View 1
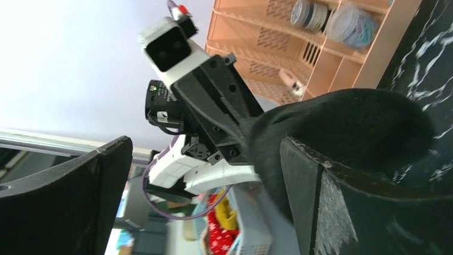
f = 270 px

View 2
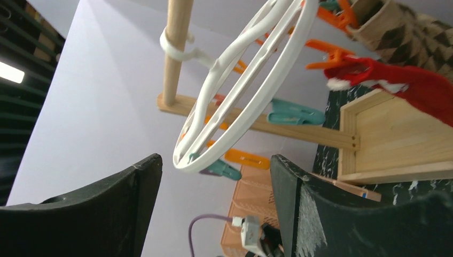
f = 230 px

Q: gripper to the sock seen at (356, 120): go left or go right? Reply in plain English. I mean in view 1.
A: I'd say right.
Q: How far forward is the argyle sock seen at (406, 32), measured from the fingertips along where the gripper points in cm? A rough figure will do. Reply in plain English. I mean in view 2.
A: About 19 cm, forward only.
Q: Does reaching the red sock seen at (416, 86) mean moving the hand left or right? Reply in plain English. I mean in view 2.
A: Going by the photo, right.
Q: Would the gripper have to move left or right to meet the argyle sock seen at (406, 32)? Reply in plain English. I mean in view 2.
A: Right, I think.
